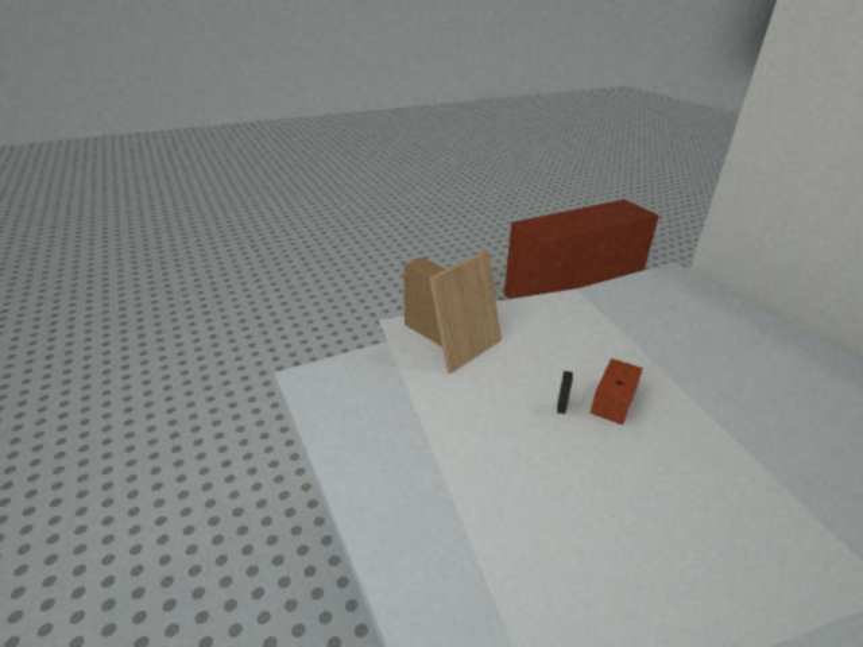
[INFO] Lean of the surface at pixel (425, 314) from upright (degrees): 0 degrees
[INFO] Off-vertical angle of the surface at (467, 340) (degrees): 16 degrees
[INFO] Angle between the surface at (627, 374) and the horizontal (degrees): 1 degree
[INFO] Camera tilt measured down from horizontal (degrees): 34 degrees
